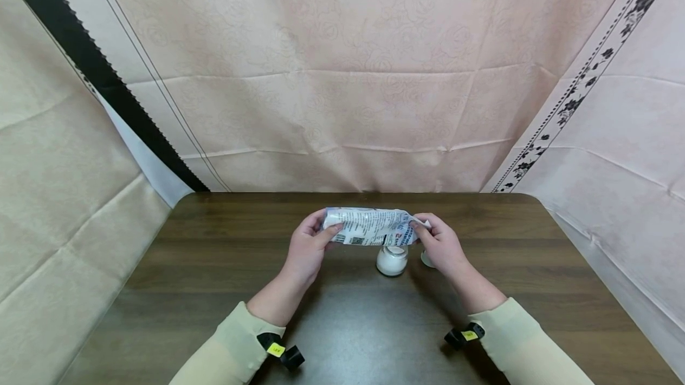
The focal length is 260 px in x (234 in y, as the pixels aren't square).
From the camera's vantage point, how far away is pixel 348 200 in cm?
73.0

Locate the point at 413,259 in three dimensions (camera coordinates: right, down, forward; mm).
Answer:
(161, 167, 581)

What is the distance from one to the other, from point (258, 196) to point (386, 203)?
37.0cm

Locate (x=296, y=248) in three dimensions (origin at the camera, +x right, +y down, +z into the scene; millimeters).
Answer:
(-73, 99, 411)

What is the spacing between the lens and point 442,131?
571mm

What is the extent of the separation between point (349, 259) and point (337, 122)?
0.344 m

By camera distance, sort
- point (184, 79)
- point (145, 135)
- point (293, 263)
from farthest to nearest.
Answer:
1. point (145, 135)
2. point (184, 79)
3. point (293, 263)

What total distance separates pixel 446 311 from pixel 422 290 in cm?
5.8

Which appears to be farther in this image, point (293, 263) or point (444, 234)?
point (444, 234)

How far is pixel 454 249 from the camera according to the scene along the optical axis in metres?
0.430

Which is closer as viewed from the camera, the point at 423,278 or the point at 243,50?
the point at 243,50

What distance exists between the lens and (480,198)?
0.728 meters

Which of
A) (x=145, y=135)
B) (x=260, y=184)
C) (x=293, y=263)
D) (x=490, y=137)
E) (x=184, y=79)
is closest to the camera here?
(x=293, y=263)

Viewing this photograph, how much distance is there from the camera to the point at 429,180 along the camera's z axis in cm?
69.0

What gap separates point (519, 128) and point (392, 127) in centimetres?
33.3

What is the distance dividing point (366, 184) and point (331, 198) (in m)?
0.110

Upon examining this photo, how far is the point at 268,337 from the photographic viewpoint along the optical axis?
36.1cm

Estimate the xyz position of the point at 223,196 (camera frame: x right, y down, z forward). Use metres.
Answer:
(-0.342, 0.012, 0.740)

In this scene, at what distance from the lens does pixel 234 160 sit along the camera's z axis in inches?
25.09

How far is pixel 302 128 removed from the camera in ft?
1.829

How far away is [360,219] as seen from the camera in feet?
1.407

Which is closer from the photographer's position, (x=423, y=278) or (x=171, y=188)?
(x=423, y=278)

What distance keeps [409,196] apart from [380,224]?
329 mm
